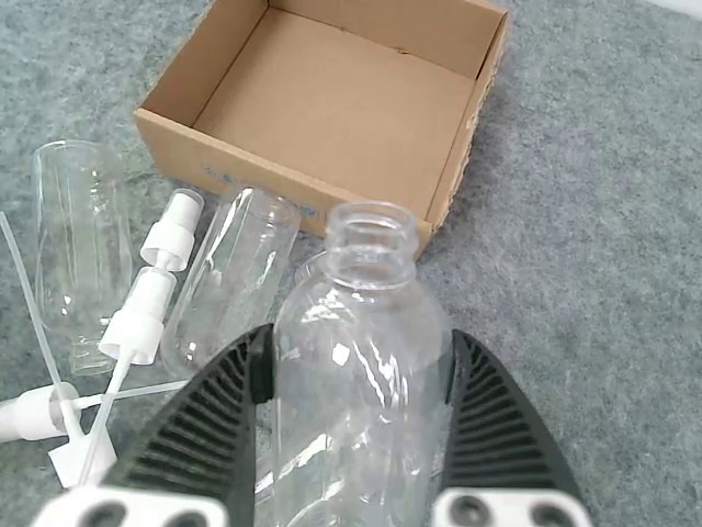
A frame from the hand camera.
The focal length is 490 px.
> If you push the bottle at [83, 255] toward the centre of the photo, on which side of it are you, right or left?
left
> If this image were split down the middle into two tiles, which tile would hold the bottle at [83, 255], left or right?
left
